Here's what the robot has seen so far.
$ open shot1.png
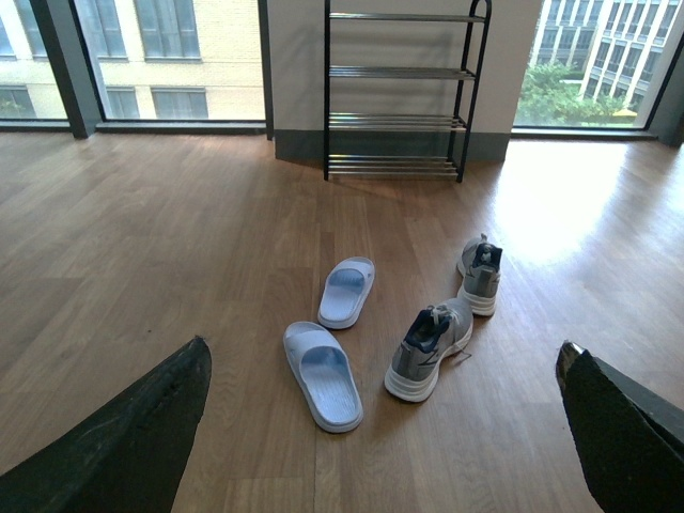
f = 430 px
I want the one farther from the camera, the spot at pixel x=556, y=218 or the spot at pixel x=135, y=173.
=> I'd go with the spot at pixel x=135, y=173.
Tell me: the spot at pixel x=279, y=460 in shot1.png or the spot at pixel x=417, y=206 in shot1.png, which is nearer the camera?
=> The spot at pixel x=279, y=460 in shot1.png.
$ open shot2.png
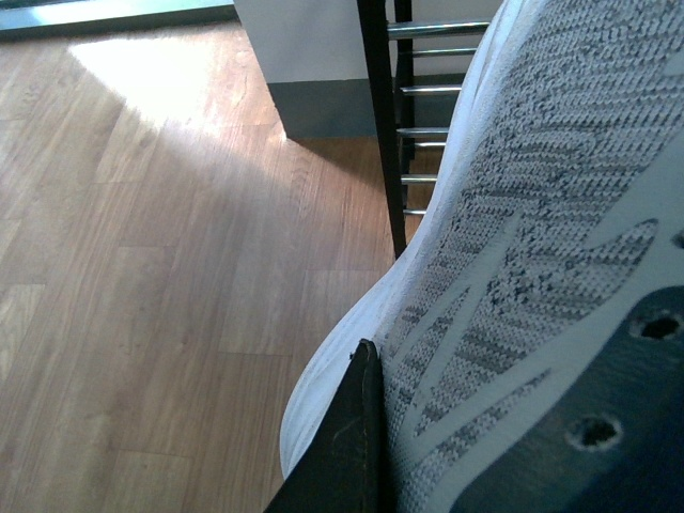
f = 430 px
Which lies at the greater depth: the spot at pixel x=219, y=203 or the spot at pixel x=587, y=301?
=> The spot at pixel x=219, y=203 sits farther back.
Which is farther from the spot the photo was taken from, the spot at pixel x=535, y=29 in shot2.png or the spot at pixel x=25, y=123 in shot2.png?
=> The spot at pixel x=25, y=123 in shot2.png is further.
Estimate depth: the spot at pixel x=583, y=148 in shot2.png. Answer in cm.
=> It's about 7 cm away.
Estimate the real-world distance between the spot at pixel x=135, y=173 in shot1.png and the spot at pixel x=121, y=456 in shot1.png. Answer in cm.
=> About 171 cm.
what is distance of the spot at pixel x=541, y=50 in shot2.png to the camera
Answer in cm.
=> The camera is 9 cm from the spot at pixel x=541, y=50 in shot2.png.
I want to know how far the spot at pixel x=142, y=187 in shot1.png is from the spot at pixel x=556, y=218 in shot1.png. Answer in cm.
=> The distance is about 135 cm.
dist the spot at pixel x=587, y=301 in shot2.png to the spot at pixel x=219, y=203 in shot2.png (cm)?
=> Approximately 70 cm.
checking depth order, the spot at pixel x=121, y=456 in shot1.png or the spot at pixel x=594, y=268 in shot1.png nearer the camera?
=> Pretty sure it's the spot at pixel x=121, y=456 in shot1.png.
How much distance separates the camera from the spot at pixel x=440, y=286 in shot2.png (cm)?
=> 8 cm.
